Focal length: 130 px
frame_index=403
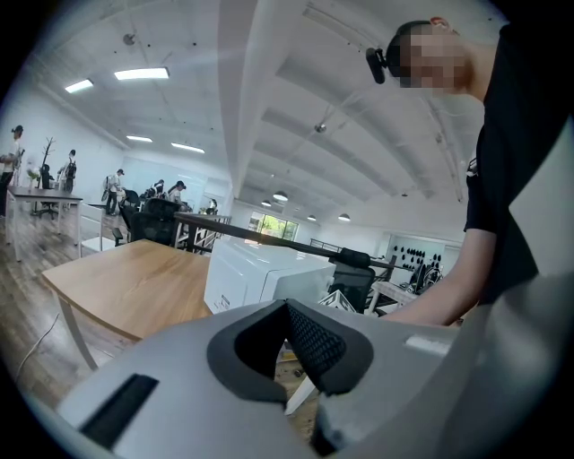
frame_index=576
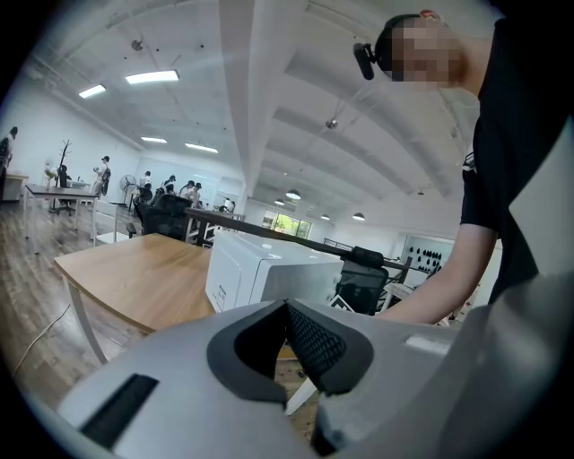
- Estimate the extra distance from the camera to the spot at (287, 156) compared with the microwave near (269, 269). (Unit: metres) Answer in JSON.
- {"result_m": 4.15}
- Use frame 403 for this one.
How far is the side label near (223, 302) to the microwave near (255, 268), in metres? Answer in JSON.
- {"result_m": 0.18}
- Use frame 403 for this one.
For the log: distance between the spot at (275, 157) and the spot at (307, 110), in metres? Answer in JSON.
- {"result_m": 2.05}
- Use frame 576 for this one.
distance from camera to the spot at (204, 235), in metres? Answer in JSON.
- {"result_m": 1.05}
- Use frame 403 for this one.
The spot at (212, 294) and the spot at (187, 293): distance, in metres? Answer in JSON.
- {"result_m": 0.18}
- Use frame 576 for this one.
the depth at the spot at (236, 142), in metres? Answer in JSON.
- {"result_m": 1.86}
